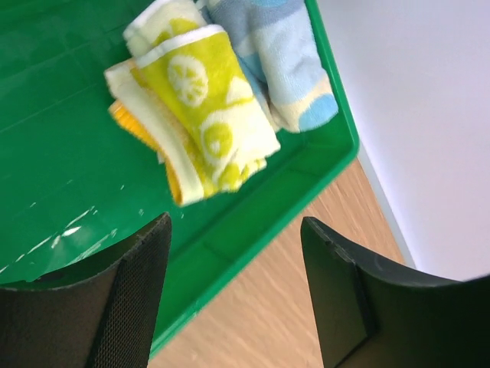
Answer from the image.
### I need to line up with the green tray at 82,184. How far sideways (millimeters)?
left by 118

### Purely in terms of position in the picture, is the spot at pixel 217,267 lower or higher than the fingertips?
lower

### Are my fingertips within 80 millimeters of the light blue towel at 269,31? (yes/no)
no

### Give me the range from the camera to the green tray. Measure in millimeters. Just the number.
223

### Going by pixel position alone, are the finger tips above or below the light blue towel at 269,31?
below

